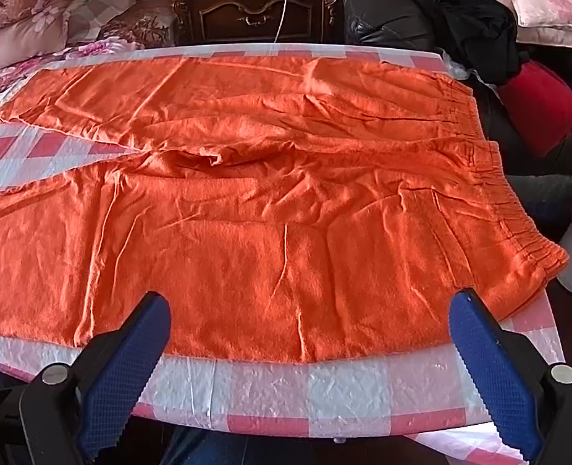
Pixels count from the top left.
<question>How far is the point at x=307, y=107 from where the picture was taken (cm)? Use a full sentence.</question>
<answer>The camera is separated from the point at x=307, y=107 by 45cm.</answer>
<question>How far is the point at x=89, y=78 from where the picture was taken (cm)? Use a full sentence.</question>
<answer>The camera is separated from the point at x=89, y=78 by 58cm.</answer>
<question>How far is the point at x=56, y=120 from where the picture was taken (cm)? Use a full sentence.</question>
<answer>The camera is separated from the point at x=56, y=120 by 49cm.</answer>
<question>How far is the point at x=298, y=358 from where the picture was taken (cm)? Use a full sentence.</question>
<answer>The camera is separated from the point at x=298, y=358 by 27cm.</answer>
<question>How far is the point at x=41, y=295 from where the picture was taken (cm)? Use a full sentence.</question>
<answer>The camera is separated from the point at x=41, y=295 by 31cm.</answer>
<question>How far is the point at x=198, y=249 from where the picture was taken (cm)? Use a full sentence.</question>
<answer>The camera is separated from the point at x=198, y=249 by 33cm.</answer>
